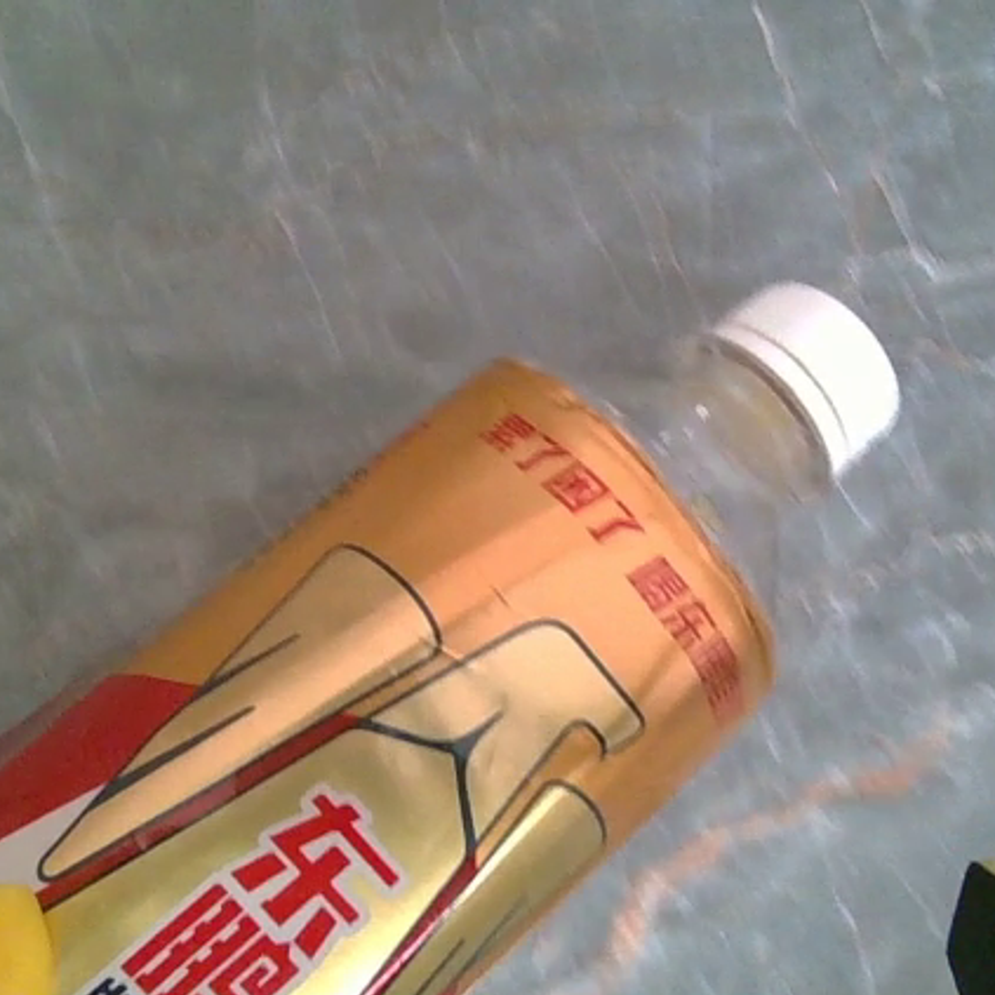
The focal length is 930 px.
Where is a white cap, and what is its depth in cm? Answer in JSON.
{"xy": [800, 335], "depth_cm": 13.4}
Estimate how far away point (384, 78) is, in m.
0.165
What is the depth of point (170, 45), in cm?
15.8
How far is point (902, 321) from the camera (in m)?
0.187
